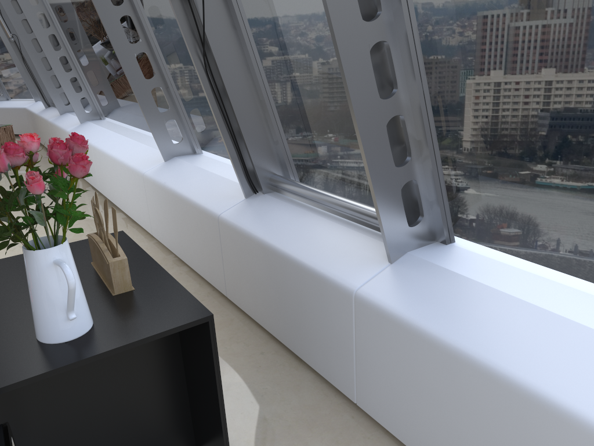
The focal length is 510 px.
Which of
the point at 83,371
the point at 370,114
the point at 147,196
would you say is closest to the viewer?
the point at 83,371

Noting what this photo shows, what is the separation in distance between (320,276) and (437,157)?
2.44 ft

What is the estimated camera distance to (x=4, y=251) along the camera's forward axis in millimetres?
4663

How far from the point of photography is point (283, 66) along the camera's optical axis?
2.77 metres

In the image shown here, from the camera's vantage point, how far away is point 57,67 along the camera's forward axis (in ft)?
23.0

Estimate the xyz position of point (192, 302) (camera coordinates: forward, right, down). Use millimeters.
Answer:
(1693, -343, 261)

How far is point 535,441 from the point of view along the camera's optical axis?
61.1 inches

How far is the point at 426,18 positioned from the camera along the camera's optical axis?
1833 millimetres

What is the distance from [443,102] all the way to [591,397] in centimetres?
112

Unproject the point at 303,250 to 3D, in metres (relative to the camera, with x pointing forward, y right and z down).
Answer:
(2.59, 0.03, 0.14)

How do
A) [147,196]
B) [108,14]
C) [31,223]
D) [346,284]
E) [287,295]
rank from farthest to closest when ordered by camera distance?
[147,196], [108,14], [287,295], [346,284], [31,223]

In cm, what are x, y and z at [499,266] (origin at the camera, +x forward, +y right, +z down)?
(211, 83, 18)

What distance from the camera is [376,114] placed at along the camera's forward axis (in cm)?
200

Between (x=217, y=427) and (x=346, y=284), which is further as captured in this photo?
(x=346, y=284)

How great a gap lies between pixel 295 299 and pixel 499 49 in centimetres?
151

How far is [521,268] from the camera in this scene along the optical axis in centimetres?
207

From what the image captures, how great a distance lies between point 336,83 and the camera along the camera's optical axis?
2464mm

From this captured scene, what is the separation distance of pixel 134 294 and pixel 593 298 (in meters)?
1.61

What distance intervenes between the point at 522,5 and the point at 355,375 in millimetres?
1607

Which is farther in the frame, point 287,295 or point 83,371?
point 287,295

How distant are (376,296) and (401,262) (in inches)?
9.1

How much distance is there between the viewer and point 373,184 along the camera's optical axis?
208cm

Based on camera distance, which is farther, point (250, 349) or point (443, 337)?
point (250, 349)
